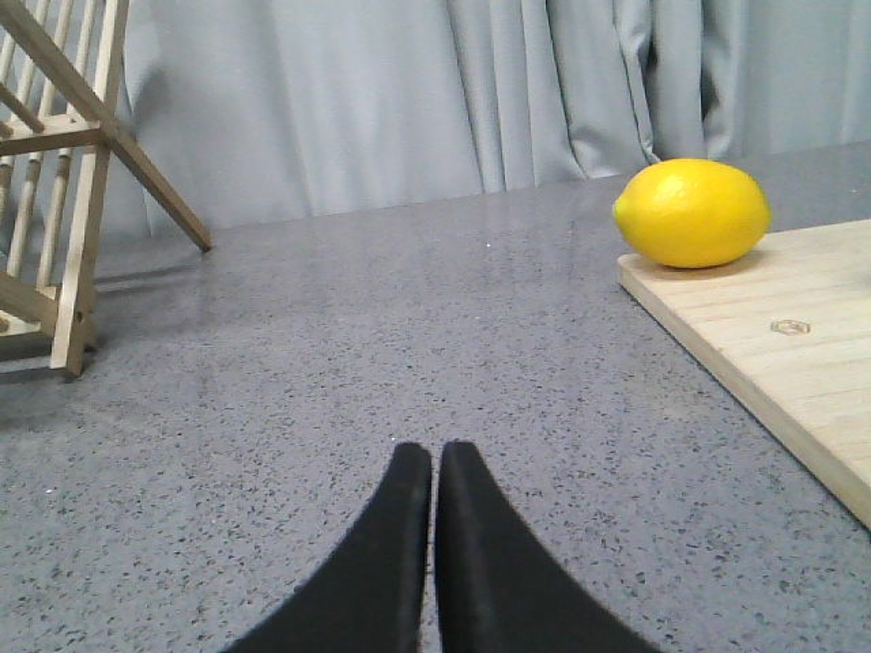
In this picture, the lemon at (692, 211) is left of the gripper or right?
right
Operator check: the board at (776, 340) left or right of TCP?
right
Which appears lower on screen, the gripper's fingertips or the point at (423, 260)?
the gripper's fingertips
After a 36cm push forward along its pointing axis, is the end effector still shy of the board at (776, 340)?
no
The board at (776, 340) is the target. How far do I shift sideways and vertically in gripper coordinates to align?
right by 15.9cm / down by 5.5cm
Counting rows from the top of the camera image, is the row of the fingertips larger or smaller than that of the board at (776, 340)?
larger
